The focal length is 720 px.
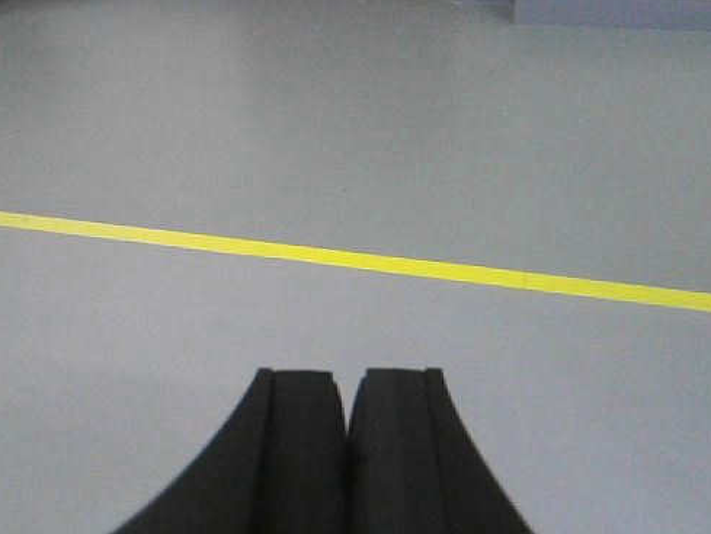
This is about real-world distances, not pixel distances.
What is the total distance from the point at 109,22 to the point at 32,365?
1.959 meters

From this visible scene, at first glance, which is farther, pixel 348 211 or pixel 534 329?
pixel 348 211

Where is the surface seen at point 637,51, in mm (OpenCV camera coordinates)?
(915, -700, 2321)

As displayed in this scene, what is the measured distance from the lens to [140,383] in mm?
1303

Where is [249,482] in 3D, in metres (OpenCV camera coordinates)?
(-0.015, 0.030, 0.101)

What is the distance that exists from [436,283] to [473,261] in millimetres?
105

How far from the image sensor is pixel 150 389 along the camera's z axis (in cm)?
129.2

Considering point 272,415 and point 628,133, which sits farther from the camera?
point 628,133

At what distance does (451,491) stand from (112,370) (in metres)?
1.324

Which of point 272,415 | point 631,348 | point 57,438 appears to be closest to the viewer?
point 272,415

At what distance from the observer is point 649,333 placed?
133.0 cm

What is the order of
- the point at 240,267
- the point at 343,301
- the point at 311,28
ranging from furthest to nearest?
the point at 311,28
the point at 240,267
the point at 343,301

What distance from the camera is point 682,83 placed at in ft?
6.955

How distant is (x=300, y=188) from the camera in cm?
179.9

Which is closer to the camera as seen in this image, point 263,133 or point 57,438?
point 57,438

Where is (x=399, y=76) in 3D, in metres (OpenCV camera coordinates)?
(0.141, -0.616, 2.293)

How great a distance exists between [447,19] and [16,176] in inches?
63.16

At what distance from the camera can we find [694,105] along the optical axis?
6.614 feet

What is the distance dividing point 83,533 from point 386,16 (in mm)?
2198

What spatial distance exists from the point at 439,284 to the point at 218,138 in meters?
0.889

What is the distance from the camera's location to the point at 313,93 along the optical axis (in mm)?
2233

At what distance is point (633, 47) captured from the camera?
2356mm

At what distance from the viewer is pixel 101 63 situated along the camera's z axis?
8.333 ft
